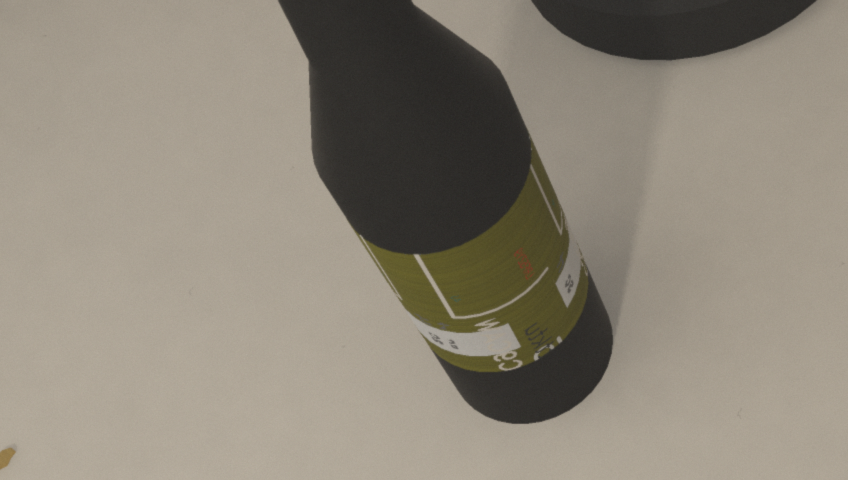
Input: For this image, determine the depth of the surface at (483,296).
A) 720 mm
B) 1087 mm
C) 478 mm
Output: C
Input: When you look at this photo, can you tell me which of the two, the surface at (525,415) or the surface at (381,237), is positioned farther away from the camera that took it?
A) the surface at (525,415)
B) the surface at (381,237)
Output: A
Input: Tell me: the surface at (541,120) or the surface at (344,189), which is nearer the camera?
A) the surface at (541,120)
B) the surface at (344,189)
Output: B
